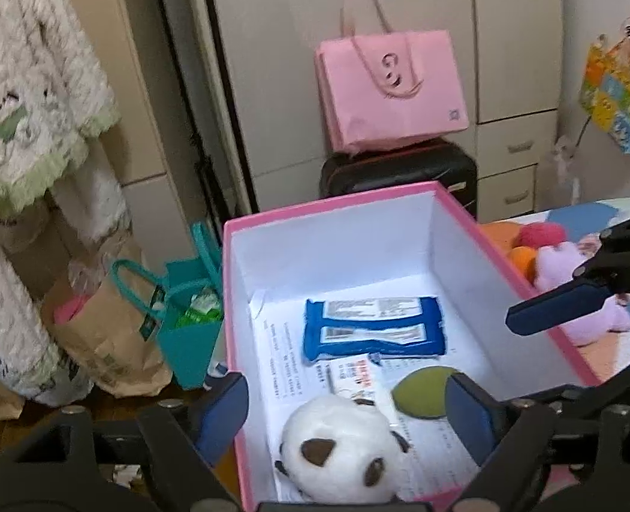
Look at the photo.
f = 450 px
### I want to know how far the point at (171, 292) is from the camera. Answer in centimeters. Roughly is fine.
104 centimeters

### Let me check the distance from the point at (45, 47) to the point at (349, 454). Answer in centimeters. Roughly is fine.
96 centimeters

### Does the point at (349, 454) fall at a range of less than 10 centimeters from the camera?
No

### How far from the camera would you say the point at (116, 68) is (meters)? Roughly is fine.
0.97 meters

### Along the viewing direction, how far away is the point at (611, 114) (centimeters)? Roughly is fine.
93 centimeters

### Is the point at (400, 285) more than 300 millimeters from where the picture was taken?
Yes

